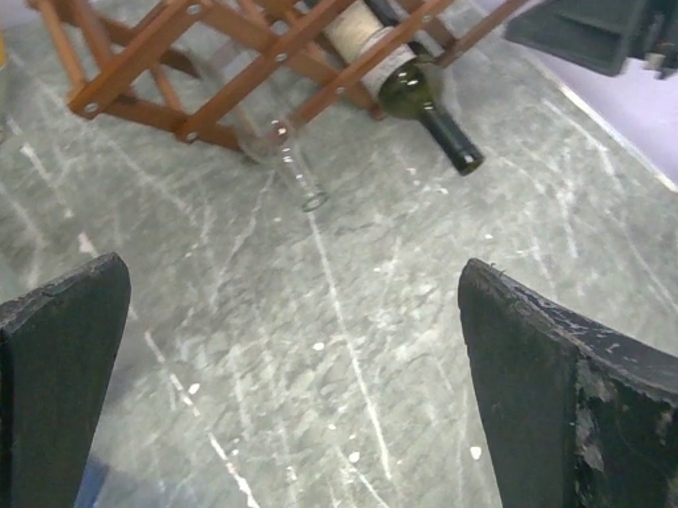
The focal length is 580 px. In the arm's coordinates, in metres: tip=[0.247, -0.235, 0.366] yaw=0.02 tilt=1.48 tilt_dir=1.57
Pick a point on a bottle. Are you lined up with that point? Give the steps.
Bottle: at (401, 80)
Where the gripper would land if it went straight down: (215, 468)
Gap right in the image ≈ 0.140 m
Gap up in the image ≈ 0.342 m
Image right, in the arm's axes = (cos(yaw), sin(yaw)) = (cos(0.02), sin(0.02)) = (1.000, 0.020)
Image up, in the arm's axes = (-sin(yaw), cos(yaw)) = (-0.020, 1.000)
Move = gap right × image right + gap up × image up = 0.140 × (1.000, 0.020) + 0.342 × (-0.020, 1.000) = (0.133, 0.345) m
Target = tip + move = (0.247, -0.235) + (0.133, 0.345) = (0.380, 0.110) m
Length of the move = √(0.133² + 0.345²) = 0.370 m
Lined up (within 0.02 m)? 0.370 ≥ 0.02, so no
